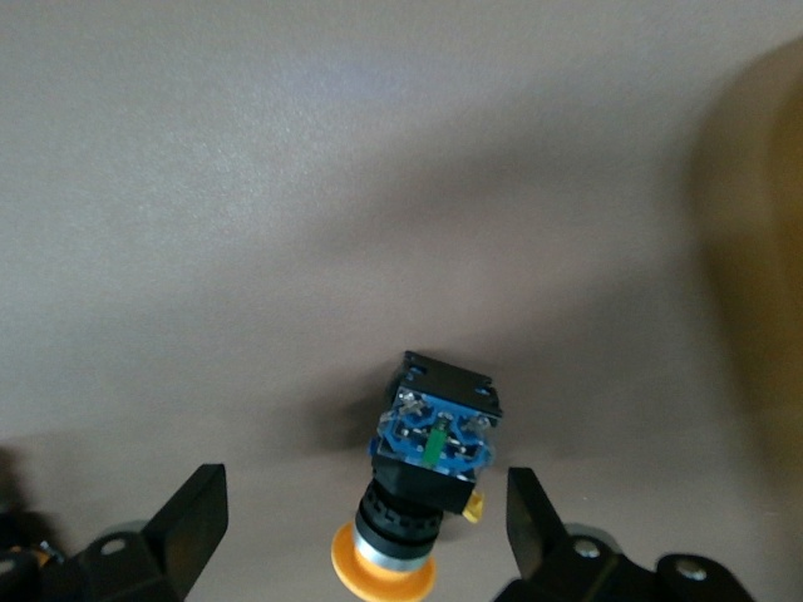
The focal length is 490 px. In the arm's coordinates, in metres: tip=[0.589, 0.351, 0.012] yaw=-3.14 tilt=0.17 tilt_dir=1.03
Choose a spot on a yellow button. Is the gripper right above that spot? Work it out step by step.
Yellow button: pixel (429, 472)
Going straight down, the gripper lands at: (372, 479)
Error right in the picture: about 0.019 m
Error up in the picture: about 0.010 m
Picture right, in the arm's axes = (cos(yaw), sin(yaw)) = (cos(-3.14), sin(-3.14)) = (-1.000, -0.002)
Picture up, in the arm's axes = (-sin(yaw), cos(yaw)) = (0.002, -1.000)
Move = error right * picture right + error up * picture up = 0.019 * (-1.000, -0.002) + 0.010 * (0.002, -1.000) = (-0.019, -0.010) m
Goal = tip + move = (0.589, 0.351) + (-0.019, -0.010) = (0.570, 0.341) m
Length of the move = sqrt((-0.019)^2 + (-0.010)^2) = 0.021 m
Lined up (within 0.02 m)? 0.021 >= 0.02, so no
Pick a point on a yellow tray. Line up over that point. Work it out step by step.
Yellow tray: pixel (765, 251)
Going straight down, the gripper lands at: (372, 479)
Error right in the picture: about 0.123 m
Error up in the picture: about 0.076 m
Picture right, in the arm's axes = (cos(yaw), sin(yaw)) = (cos(-3.14), sin(-3.14)) = (-1.000, -0.002)
Picture up, in the arm's axes = (-sin(yaw), cos(yaw)) = (0.002, -1.000)
Move = error right * picture right + error up * picture up = 0.123 * (-1.000, -0.002) + 0.076 * (0.002, -1.000) = (-0.123, -0.076) m
Goal = tip + move = (0.589, 0.351) + (-0.123, -0.076) = (0.466, 0.275) m
Length of the move = sqrt((-0.123)^2 + (-0.076)^2) = 0.145 m
Lined up to begin with (within 0.02 m)? 0.145 >= 0.02, so no
